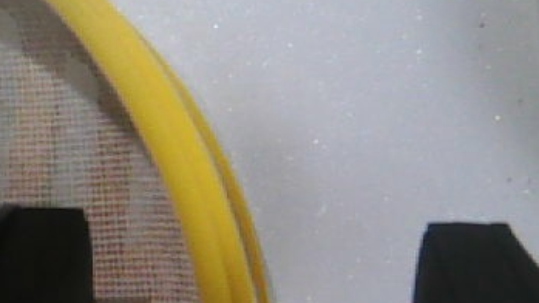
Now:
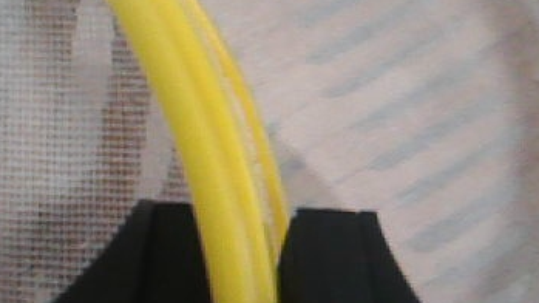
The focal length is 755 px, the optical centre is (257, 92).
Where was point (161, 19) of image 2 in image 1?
moved
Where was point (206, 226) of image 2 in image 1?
moved
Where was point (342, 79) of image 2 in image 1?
out of view
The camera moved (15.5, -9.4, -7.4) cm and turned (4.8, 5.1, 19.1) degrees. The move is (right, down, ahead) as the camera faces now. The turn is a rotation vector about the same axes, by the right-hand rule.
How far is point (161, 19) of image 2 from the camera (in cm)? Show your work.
Match in image 1: it moved, so can't triangulate
Depth ≈ 9.5 cm
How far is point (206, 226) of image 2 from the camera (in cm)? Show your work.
Match in image 1: it moved, so can't triangulate
Depth ≈ 9.2 cm
